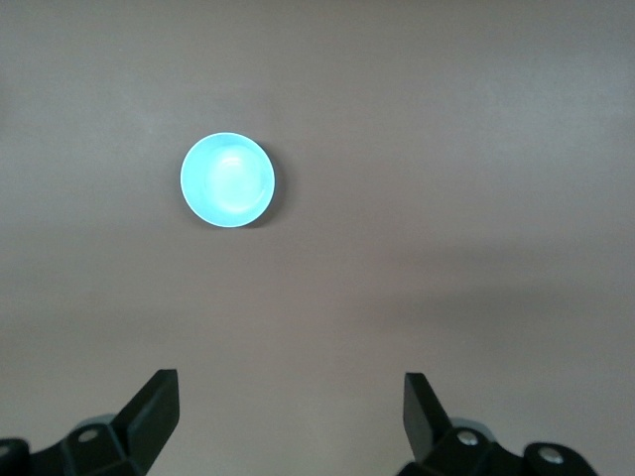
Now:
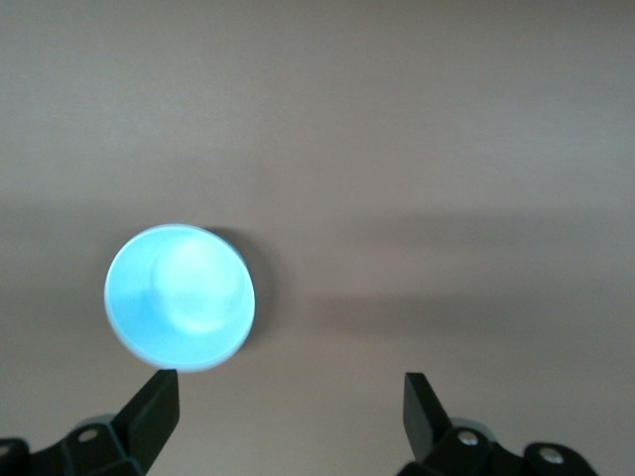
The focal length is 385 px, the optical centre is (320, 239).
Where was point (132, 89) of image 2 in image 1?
[189, 54]
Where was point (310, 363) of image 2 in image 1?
[310, 231]
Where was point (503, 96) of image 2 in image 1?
[422, 47]
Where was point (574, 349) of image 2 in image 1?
[485, 213]
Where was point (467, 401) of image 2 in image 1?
[417, 253]
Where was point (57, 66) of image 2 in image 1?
[142, 43]
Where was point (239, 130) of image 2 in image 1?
[258, 77]
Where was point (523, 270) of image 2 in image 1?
[446, 159]
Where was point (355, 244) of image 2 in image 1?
[336, 148]
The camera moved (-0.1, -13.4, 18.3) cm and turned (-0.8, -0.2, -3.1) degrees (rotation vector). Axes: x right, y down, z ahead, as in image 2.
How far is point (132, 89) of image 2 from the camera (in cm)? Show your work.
In image 1: (189, 54)
Lens distortion: small
Without the rotation = (189, 54) rotated by (0.8, 0.2, 3.1) degrees = (200, 41)
Shift in x = 200 - 132 = 68 px
Pixels from centre = 200 - 320 = -120 px
Depth = (focal length × move right - pixels from centre × move ahead) / shift = (385 × (-0.1) - (-120) × 18.3) / 68 = (-38.5 - (-2196)) / 68 = 2157.5 / 68 = 31.7 cm
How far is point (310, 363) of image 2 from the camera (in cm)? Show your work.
In image 1: (310, 231)
Lens distortion: small
Without the rotation = (310, 231) rotated by (0.8, 0.2, 3.1) degrees = (312, 225)
Shift in y = 225 - 363 = -138 px
Pixels from centre = 225 - 239 = -14 px
Depth = (focal length × move down - pixels from centre × move ahead) / shift = (385 × (-13.4) - (-14) × 18.3) / (-138) = (-5159 - (-256.2)) / (-138) = -4902.8 / (-138) = 35.5 cm
